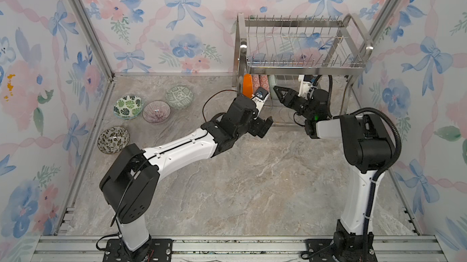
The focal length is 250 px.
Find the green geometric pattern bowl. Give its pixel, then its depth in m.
(177, 97), 1.118 m
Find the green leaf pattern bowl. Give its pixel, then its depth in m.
(127, 106), 1.084 m
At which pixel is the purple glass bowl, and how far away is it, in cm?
(156, 111), 106.6 cm
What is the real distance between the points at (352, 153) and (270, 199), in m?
0.37
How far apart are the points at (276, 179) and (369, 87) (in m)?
0.62
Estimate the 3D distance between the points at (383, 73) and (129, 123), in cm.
107.3
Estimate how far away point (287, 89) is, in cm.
94.7
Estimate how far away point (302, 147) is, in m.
0.98
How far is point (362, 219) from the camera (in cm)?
63.3
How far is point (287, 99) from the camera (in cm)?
94.6
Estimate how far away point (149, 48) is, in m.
1.15
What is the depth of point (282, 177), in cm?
90.9
